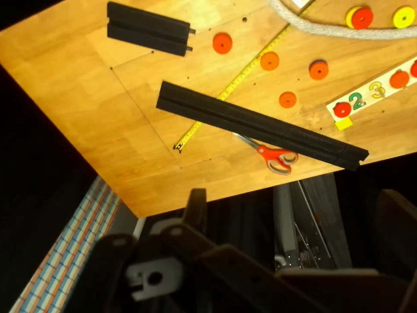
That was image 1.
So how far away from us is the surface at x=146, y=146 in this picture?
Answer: 83.7 centimetres
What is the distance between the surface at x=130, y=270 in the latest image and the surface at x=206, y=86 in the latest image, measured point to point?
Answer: 62.3 centimetres
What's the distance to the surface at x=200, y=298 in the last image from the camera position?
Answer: 9.8 centimetres
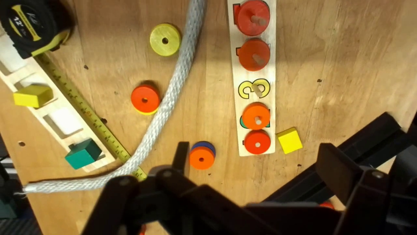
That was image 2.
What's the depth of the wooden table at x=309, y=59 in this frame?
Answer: 30.5 centimetres
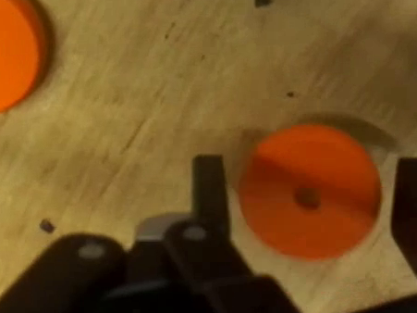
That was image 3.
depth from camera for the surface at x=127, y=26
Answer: 17.9 centimetres
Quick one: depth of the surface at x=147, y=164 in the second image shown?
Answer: 37.5 centimetres
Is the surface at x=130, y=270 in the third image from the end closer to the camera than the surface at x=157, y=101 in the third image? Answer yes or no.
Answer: yes
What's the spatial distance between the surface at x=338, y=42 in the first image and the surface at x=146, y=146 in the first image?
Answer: 51.3 centimetres
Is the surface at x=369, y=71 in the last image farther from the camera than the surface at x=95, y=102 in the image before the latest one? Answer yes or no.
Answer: no
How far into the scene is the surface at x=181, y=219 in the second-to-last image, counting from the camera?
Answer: 10.0 centimetres
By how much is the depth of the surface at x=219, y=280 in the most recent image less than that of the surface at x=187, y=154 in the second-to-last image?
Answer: 3.6 centimetres
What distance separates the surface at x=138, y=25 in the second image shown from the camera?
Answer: 28.3 centimetres
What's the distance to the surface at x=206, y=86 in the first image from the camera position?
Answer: 70.0 centimetres
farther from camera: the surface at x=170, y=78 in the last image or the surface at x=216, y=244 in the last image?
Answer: the surface at x=170, y=78 in the last image
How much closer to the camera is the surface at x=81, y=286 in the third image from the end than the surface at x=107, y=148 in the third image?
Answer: 10.4 centimetres
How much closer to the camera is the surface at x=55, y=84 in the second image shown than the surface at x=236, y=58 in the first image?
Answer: 35.0 centimetres
